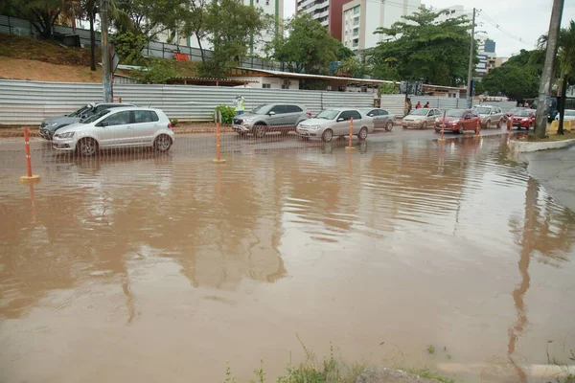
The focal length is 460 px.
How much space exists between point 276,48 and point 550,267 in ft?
160

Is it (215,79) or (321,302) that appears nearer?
(321,302)

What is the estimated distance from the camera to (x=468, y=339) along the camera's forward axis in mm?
4043

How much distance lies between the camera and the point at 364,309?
451 cm

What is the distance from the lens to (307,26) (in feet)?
166

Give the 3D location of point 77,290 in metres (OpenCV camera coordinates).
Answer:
(-2.18, 1.03, 4.77)

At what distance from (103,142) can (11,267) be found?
9642 mm

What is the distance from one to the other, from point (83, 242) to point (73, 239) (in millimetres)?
224

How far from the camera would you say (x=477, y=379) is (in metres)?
3.47

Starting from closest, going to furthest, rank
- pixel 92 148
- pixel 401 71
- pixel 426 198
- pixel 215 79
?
pixel 426 198, pixel 92 148, pixel 215 79, pixel 401 71

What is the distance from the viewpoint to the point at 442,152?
723 inches

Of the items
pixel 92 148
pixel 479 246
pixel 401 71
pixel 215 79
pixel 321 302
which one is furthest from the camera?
pixel 401 71

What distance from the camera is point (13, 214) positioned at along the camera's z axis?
7.60 meters

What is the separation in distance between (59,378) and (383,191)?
7855 millimetres

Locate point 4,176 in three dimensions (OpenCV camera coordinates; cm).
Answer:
(-677, -36, 1101)

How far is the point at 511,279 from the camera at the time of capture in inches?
213

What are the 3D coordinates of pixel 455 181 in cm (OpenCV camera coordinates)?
(434, -26, 1188)

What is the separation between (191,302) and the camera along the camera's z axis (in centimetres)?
457

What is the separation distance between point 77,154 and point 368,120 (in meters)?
14.0

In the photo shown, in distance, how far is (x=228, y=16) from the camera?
4244 centimetres

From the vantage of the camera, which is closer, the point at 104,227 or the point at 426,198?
the point at 104,227

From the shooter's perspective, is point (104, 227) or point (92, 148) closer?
point (104, 227)

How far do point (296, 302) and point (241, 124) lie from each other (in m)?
18.1
